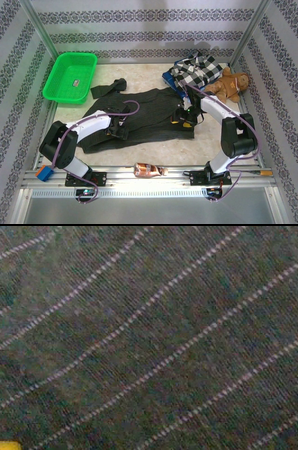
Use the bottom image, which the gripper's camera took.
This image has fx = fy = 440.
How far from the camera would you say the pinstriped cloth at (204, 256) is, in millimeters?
88
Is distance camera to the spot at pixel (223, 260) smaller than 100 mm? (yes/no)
yes
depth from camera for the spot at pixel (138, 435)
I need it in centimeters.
9.8
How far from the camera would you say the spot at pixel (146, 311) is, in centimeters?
9.2
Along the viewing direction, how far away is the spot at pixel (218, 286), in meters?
0.088
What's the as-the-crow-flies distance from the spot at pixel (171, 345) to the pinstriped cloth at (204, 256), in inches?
0.8
